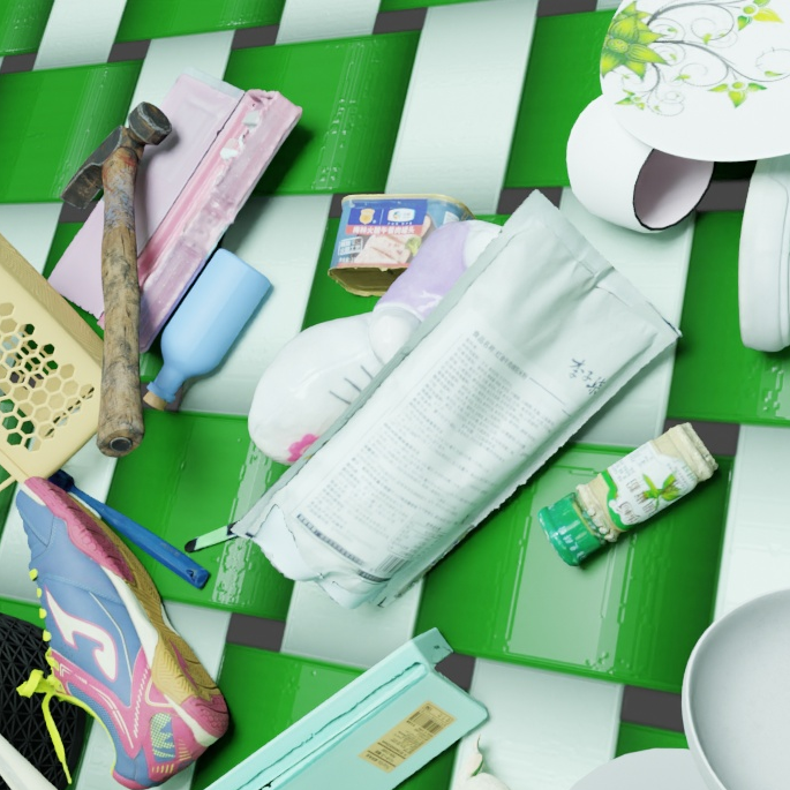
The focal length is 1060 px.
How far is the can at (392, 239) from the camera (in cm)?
76.1
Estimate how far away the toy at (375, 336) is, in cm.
68.7
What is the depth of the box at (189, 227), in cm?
87.3
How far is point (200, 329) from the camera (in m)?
0.793
